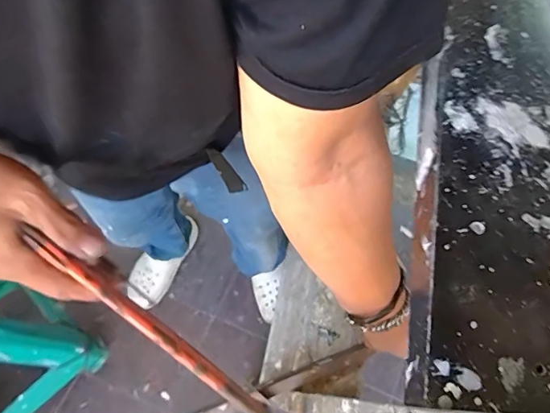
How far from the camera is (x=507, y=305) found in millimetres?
184

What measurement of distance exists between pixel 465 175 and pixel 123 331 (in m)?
1.21

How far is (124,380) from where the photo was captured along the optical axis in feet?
3.99

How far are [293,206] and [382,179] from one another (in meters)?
0.06

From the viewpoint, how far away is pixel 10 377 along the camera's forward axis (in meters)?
1.26

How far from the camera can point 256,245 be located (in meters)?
0.82

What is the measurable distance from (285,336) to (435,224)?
27.94 inches

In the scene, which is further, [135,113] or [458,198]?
[135,113]

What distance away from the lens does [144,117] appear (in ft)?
1.01

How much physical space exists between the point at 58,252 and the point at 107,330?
1.01 meters

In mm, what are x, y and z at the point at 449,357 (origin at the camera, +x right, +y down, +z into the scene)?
(69, 59, 178)

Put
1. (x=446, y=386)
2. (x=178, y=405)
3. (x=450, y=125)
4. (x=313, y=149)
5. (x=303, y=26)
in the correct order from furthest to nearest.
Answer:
(x=178, y=405)
(x=313, y=149)
(x=450, y=125)
(x=303, y=26)
(x=446, y=386)

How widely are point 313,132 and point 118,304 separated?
19.5 centimetres

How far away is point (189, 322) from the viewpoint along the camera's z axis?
4.138 feet

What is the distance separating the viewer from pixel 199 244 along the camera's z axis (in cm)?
132.6

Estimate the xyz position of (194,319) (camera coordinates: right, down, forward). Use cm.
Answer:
(-20.3, 29.2, 126.3)

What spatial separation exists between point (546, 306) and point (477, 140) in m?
0.08

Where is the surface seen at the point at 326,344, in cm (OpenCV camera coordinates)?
(5.7, 15.0, 51.2)

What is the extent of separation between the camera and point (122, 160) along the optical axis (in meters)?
0.41

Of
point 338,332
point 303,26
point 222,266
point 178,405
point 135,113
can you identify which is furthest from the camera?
point 222,266

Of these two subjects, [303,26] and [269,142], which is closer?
[303,26]

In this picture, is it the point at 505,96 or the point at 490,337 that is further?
the point at 505,96

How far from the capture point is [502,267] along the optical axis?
0.19m
